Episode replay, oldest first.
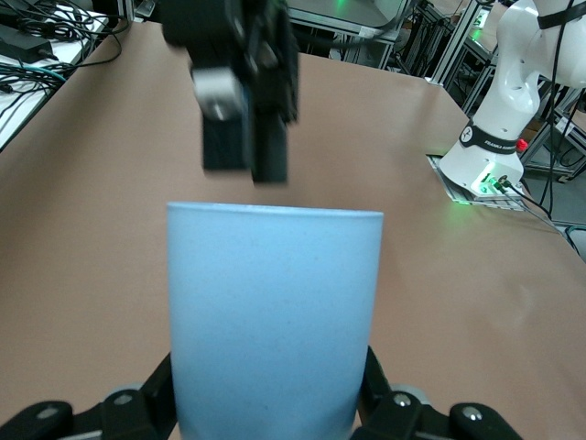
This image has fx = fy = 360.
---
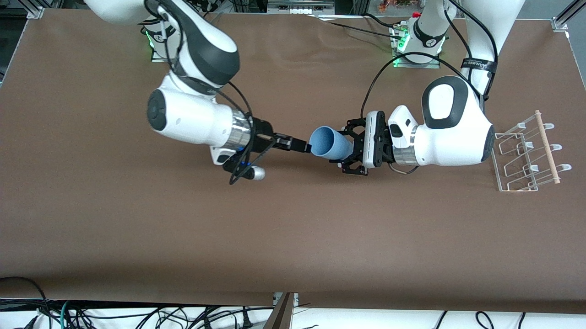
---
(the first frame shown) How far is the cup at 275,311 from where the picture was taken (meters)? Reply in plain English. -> The picture puts the cup at 275,311 at a depth of 0.120 m.
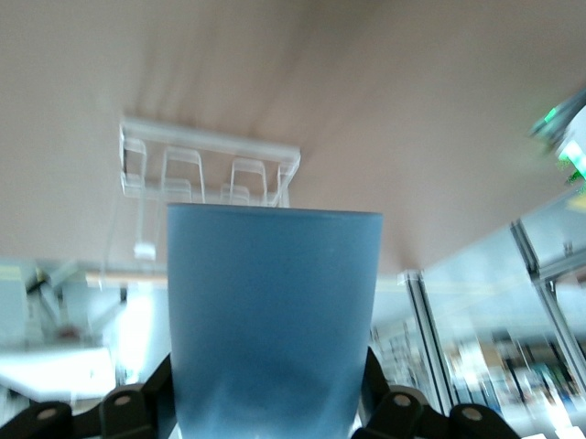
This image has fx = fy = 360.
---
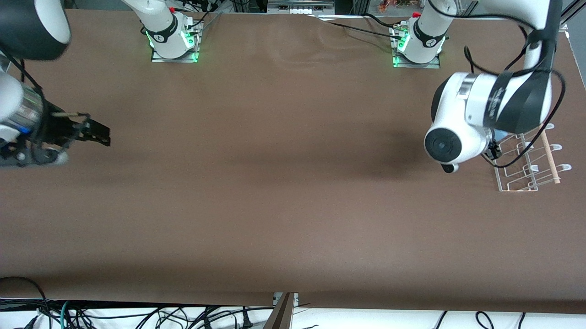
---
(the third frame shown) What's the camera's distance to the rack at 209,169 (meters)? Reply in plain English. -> Along the camera's viewing axis, the rack at 209,169 is 0.504 m out.
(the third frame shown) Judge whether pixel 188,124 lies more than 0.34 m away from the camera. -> Yes
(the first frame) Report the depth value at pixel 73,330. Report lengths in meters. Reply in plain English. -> Pixel 73,330 sits 0.452 m from the camera.
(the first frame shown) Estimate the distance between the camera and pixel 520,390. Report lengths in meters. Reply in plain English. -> The distance between the lens and pixel 520,390 is 0.528 m.
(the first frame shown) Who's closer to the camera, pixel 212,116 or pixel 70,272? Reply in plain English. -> Checking pixel 212,116 against pixel 70,272, the one with less depth is pixel 212,116.
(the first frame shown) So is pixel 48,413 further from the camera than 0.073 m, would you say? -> Yes
